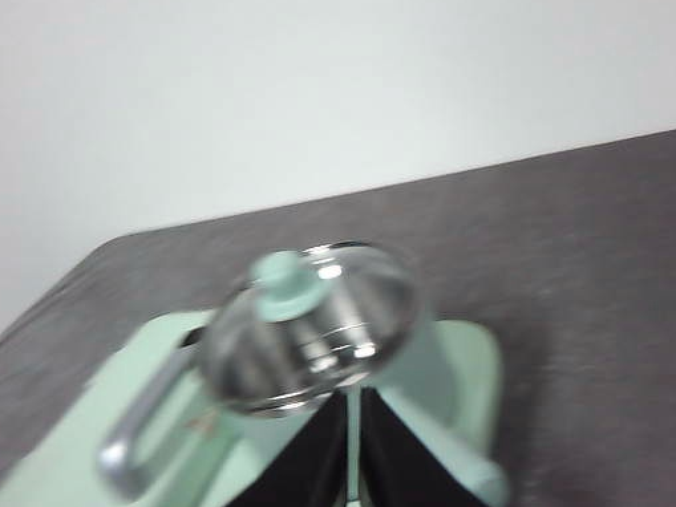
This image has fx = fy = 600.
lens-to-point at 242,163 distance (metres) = 0.933
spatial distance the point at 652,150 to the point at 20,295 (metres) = 1.294
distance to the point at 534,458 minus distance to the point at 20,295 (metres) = -0.972
